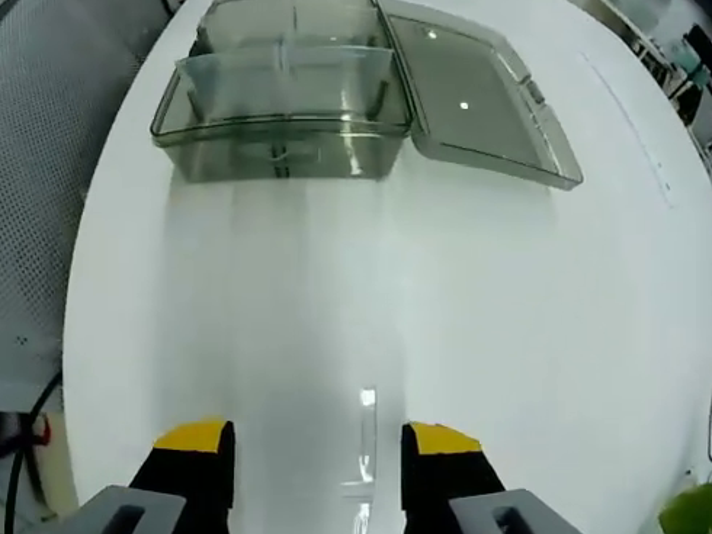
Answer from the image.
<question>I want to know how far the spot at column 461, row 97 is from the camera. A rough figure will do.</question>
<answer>158 mm.</answer>
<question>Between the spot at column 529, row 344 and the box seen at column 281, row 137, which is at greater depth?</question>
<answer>The spot at column 529, row 344.</answer>
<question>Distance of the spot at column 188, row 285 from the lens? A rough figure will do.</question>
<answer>132 mm.</answer>
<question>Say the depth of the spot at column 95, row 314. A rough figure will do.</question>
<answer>120 mm.</answer>
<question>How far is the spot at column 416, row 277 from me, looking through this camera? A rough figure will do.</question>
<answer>147 mm.</answer>
